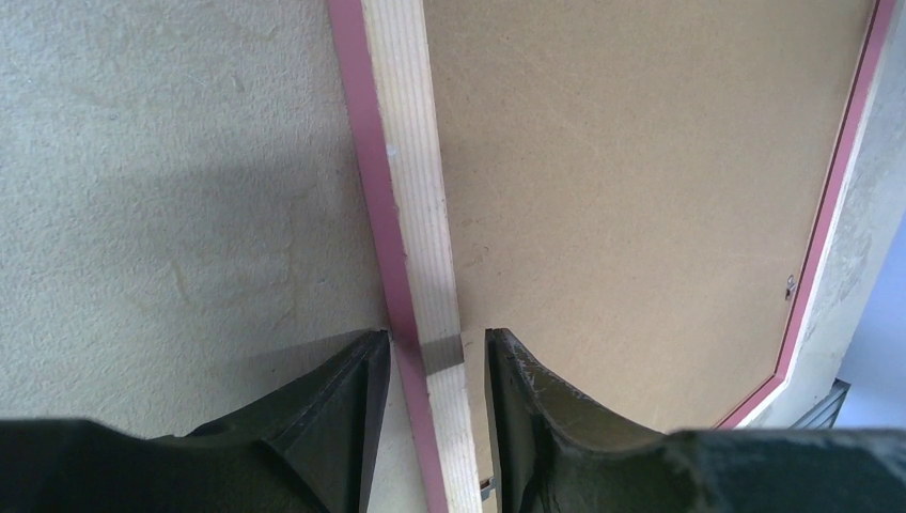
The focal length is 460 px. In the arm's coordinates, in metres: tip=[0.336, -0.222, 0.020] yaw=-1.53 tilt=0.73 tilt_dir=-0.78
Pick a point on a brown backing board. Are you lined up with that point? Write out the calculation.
Brown backing board: at (640, 114)
Spot straight below the gripper: (436, 338)
Error right in the image ≈ 0.104 m
Error up in the image ≈ 0.066 m
Image right, in the arm's axes = (cos(yaw), sin(yaw)) = (cos(-1.53), sin(-1.53)) = (0.041, -0.999)
Image up, in the arm's axes = (-sin(yaw), cos(yaw)) = (0.999, 0.041)
Move = error right × image right + error up × image up = 0.104 × (0.041, -0.999) + 0.066 × (0.999, 0.041) = (0.070, -0.101) m
Target = tip + move = (0.336, -0.222) + (0.070, -0.101) = (0.406, -0.323) m
Distance to move = √(0.070² + (-0.101)²) = 0.123 m
Lined up (within 0.02 m)? 0.123 ≥ 0.02, so no
